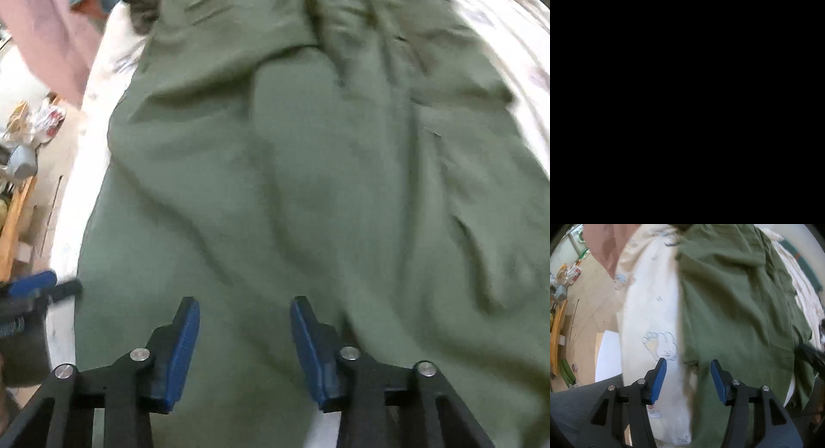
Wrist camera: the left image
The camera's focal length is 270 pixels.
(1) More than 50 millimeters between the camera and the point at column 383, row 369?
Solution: Yes
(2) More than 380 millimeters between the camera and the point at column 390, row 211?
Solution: No
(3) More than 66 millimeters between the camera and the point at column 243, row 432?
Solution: Yes
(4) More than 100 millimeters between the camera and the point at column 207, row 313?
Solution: Yes
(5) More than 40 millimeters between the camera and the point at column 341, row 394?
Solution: Yes
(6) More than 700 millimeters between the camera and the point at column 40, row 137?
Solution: Yes
